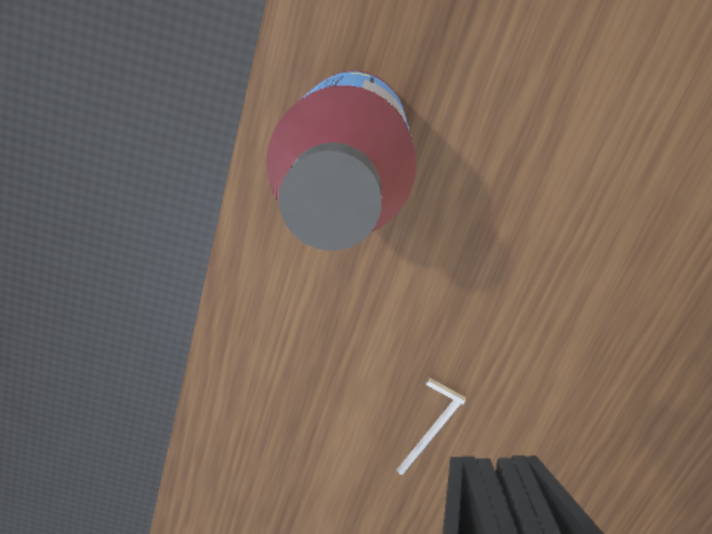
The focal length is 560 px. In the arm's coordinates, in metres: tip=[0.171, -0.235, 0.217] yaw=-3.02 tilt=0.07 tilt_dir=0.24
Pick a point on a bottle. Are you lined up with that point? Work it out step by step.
Bottle: at (337, 174)
Going straight down, the gripper lands at: (409, 156)
Error right in the picture ≈ -0.029 m
Error up in the picture ≈ 0.026 m (measured in the arm's xy plane; from this camera angle, the point appears below the landing spot)
Picture right, in the arm's axes = (cos(yaw), sin(yaw)) = (cos(-3.02), sin(-3.02)) = (-0.993, -0.121)
Picture up, in the arm's axes = (-sin(yaw), cos(yaw)) = (0.121, -0.993)
Move = error right × picture right + error up × picture up = -0.029 × (-0.993, -0.121) + 0.026 × (0.121, -0.993) = (0.032, -0.022) m
Goal = tip + move = (0.171, -0.235) + (0.032, -0.022) = (0.203, -0.257) m
Length of the move = √(0.032² + (-0.022)²) = 0.039 m
Lined up (within 0.02 m)? 0.039 ≥ 0.02, so no
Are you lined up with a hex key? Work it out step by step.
Hex key: at (436, 424)
Going straight down, the gripper lands at: (409, 156)
Error right in the picture ≈ 0.023 m
Error up in the picture ≈ -0.177 m
Picture right, in the arm's axes = (cos(yaw), sin(yaw)) = (cos(-3.02), sin(-3.02)) = (-0.993, -0.121)
Picture up, in the arm's axes = (-sin(yaw), cos(yaw)) = (0.121, -0.993)
Move = error right × picture right + error up × picture up = 0.023 × (-0.993, -0.121) + (-0.177) × (0.121, -0.993) = (-0.044, 0.173) m
Goal = tip + move = (0.171, -0.235) + (-0.044, 0.173) = (0.127, -0.062) m
Length of the move = √((-0.044)² + 0.173²) = 0.179 m
Lined up (within 0.02 m)? 0.179 ≥ 0.02, so no
